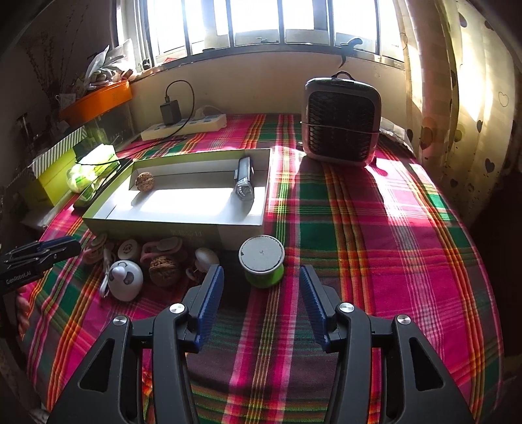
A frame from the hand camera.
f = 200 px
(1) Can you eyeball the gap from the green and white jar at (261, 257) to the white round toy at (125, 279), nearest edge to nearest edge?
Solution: 0.09 m
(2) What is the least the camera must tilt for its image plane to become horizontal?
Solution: 48°
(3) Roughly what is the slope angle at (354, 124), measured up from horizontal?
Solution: 82°
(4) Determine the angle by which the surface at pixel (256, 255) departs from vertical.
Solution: 86°
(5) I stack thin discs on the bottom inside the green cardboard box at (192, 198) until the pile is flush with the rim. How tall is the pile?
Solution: 0.04 m
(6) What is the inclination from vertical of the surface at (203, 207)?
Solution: 87°
